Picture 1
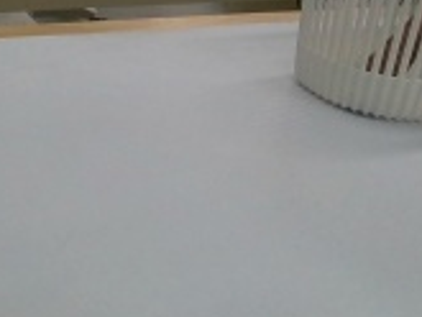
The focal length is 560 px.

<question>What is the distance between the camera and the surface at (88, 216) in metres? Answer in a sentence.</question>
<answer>Looking through the camera, the surface at (88, 216) is about 0.252 meters away.</answer>
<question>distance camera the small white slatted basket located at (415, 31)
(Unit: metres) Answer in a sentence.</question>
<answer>In this image, the depth of the small white slatted basket located at (415, 31) is roughly 0.333 meters.</answer>
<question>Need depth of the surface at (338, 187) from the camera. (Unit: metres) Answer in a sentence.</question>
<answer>Measured from the camera, the surface at (338, 187) is 0.294 meters away.</answer>
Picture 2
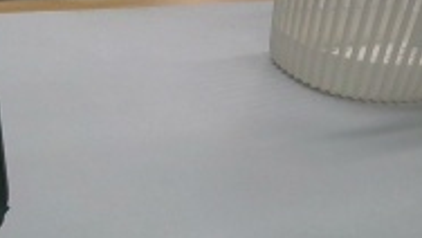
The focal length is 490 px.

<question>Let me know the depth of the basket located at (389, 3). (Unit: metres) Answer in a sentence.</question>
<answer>Seen from the camera, the basket located at (389, 3) lies at a depth of 0.291 meters.</answer>
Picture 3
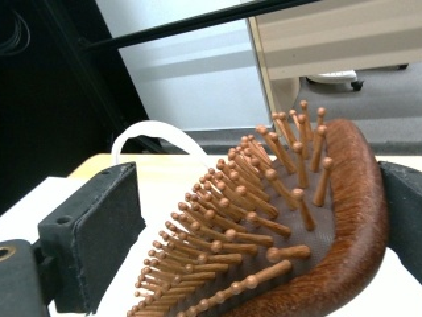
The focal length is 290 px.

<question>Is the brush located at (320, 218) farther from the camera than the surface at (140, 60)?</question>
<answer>no</answer>
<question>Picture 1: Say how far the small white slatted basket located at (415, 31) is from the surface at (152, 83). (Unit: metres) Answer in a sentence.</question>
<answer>The small white slatted basket located at (415, 31) and the surface at (152, 83) are 0.171 meters apart.</answer>
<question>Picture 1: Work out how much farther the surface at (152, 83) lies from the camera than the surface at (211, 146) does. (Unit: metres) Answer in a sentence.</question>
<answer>The distance from the camera to the surface at (152, 83) exceeds that to the surface at (211, 146) by 0.069 meters.</answer>
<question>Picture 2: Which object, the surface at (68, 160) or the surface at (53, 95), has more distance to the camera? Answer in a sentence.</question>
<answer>Looking at the surface at (68, 160) and the surface at (53, 95), the one further back is the surface at (53, 95).</answer>
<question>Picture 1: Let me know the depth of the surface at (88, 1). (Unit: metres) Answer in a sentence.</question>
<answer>By my estimate, the surface at (88, 1) is 1.494 meters from the camera.</answer>
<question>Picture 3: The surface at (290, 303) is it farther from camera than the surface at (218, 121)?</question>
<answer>no</answer>
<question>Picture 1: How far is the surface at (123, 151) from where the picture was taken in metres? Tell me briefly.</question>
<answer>The depth of the surface at (123, 151) is 0.302 meters.</answer>
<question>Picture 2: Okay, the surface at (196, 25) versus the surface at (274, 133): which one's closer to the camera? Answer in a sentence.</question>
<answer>Between the surface at (196, 25) and the surface at (274, 133), the one more in the foreground is the surface at (274, 133).</answer>
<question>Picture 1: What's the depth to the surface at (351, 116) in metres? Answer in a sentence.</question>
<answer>Along the camera's viewing axis, the surface at (351, 116) is 0.369 meters out.</answer>
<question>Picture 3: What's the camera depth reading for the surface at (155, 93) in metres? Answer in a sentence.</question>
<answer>The picture puts the surface at (155, 93) at a depth of 1.619 meters.</answer>
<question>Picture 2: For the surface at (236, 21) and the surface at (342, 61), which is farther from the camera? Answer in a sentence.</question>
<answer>Of the surface at (236, 21) and the surface at (342, 61), the more distant from the viewpoint is the surface at (236, 21).</answer>
